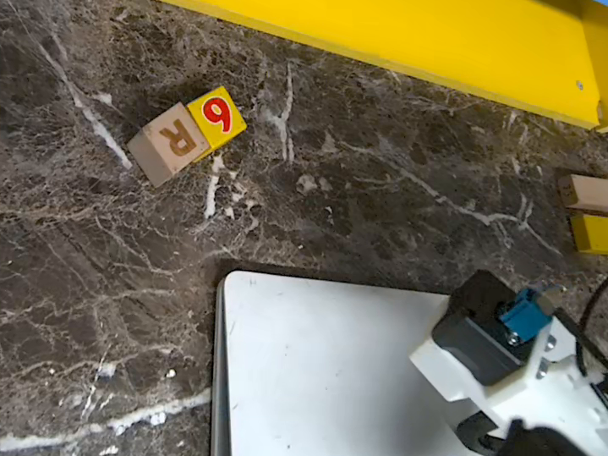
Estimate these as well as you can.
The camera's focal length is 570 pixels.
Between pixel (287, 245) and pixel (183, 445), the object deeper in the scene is pixel (287, 245).
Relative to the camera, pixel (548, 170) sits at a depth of 54 centimetres.
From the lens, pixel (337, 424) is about 36 centimetres away.
